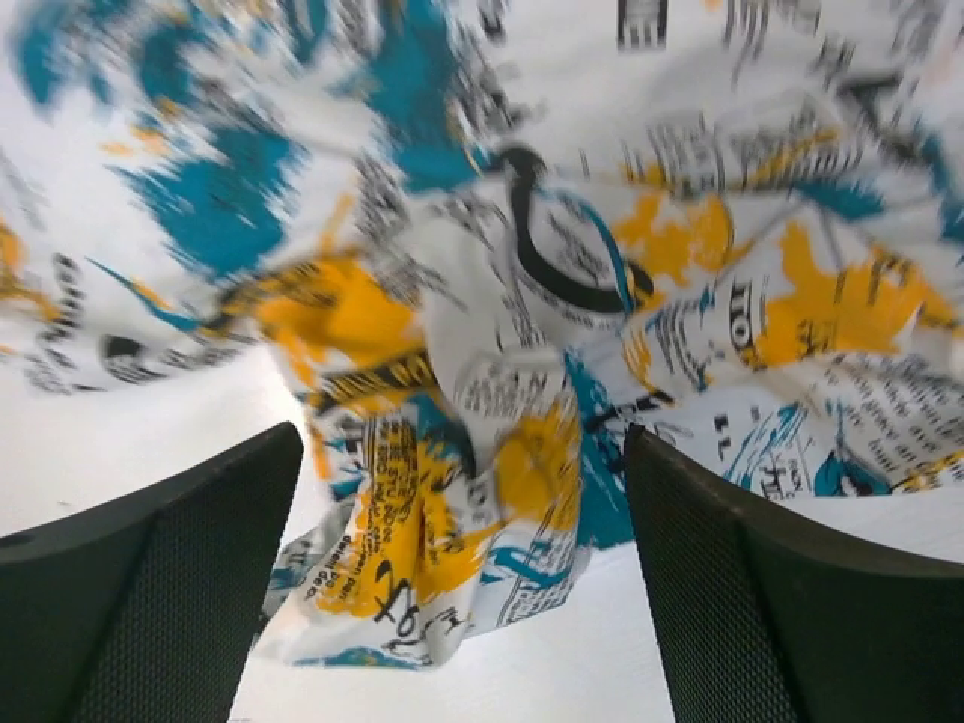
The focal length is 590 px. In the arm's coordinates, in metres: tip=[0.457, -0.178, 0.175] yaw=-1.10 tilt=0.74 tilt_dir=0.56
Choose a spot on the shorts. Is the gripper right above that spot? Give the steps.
Shorts: pixel (452, 497)
Going straight down, the gripper lands at: (477, 392)
Gap right in the picture ~ -0.007 m
Gap up in the picture ~ -0.037 m
Picture right, in the arm's axes = (cos(yaw), sin(yaw)) = (cos(-1.10), sin(-1.10)) = (0.454, -0.891)
Picture up, in the arm's axes = (-sin(yaw), cos(yaw)) = (0.891, 0.454)
Move = gap right * picture right + gap up * picture up = -0.007 * (0.454, -0.891) + (-0.037) * (0.891, 0.454) = (-0.036, -0.011) m
Goal = tip + move = (0.457, -0.178) + (-0.036, -0.011) = (0.421, -0.189) m
Distance to move = sqrt((-0.036)**2 + (-0.011)**2) = 0.038 m
Lined up (within 0.02 m)? 0.038 >= 0.02, so no
